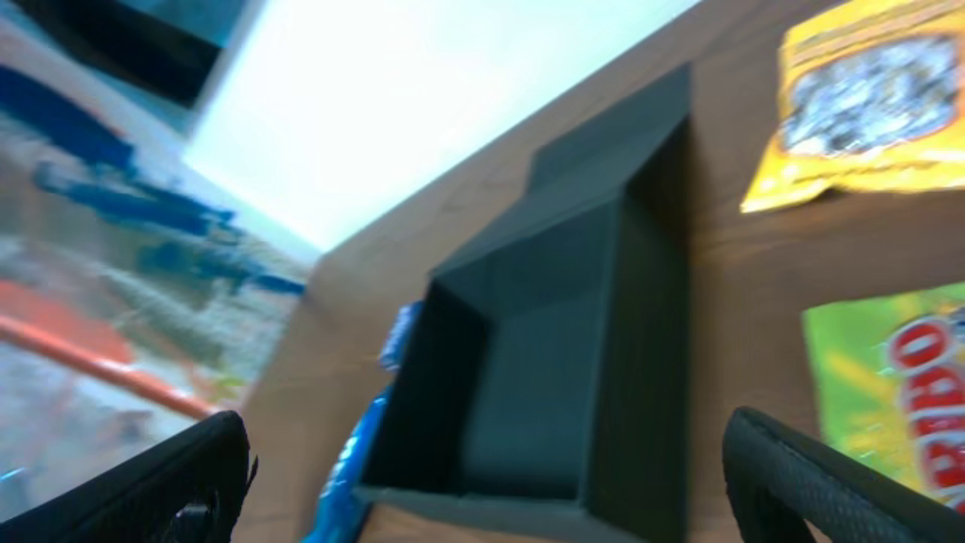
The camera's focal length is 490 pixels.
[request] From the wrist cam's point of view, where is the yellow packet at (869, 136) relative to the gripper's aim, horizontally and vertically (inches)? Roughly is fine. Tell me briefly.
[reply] 8 inches right and 1 inch up.
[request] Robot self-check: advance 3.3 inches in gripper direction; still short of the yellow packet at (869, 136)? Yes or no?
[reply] Yes.
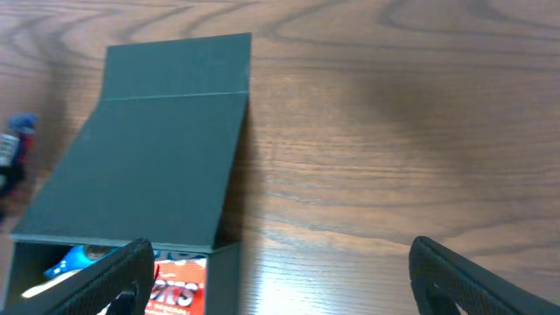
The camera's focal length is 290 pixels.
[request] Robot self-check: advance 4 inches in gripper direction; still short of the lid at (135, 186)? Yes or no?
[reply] Yes.
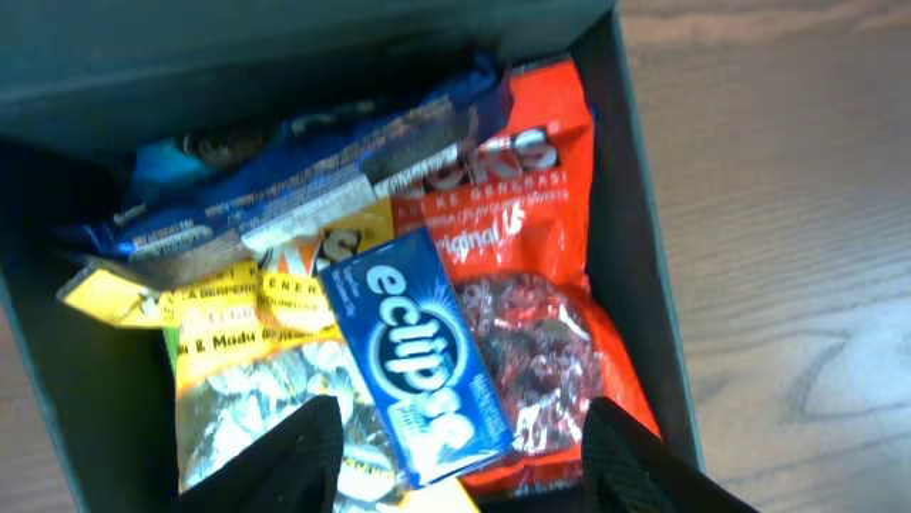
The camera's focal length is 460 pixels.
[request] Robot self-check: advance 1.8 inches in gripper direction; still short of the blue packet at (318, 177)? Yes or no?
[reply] Yes.
